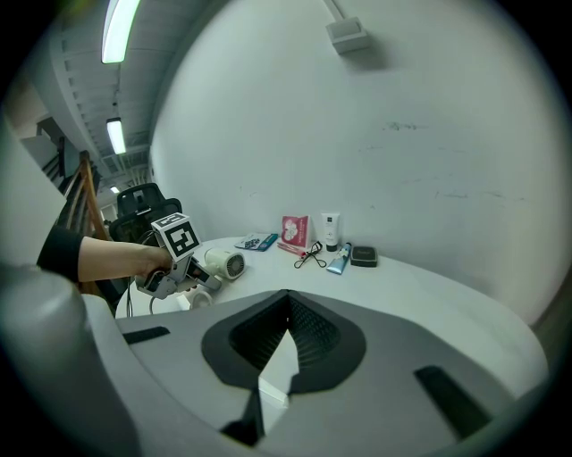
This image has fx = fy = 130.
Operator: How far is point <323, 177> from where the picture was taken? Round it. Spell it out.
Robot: Fourteen inches.
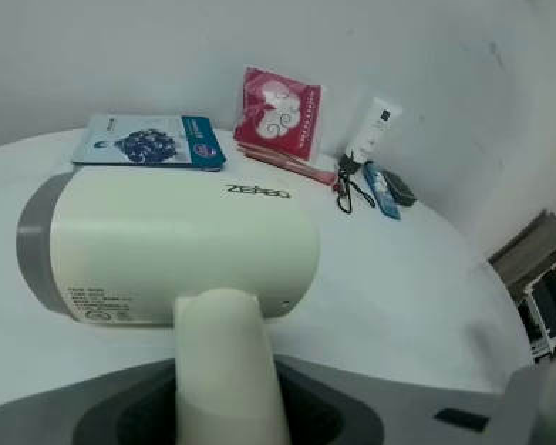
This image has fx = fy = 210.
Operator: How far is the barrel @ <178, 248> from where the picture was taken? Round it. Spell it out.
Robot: Three inches.
